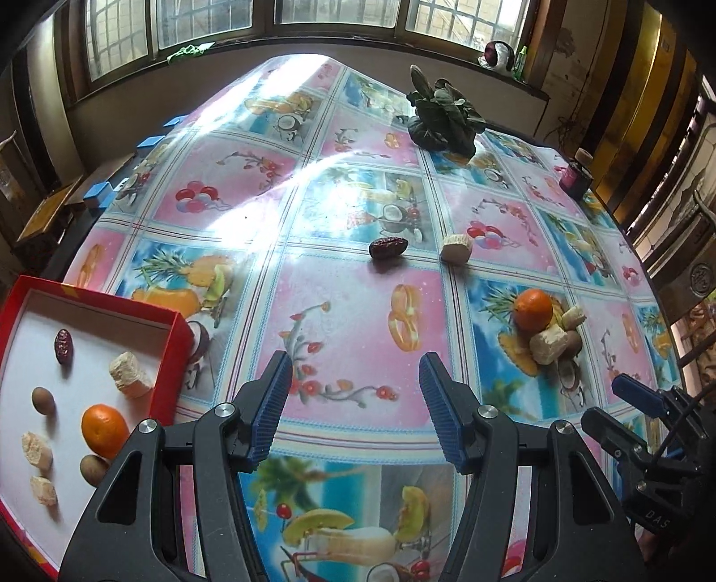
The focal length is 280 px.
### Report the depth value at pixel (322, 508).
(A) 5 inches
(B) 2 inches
(A)

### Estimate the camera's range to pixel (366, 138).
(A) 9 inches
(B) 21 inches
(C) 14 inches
(C)

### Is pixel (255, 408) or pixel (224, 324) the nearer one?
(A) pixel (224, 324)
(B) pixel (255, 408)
(B)

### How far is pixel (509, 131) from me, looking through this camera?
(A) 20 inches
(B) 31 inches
(A)

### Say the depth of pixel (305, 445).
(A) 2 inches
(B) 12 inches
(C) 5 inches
(C)

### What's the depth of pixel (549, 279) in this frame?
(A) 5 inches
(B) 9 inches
(B)

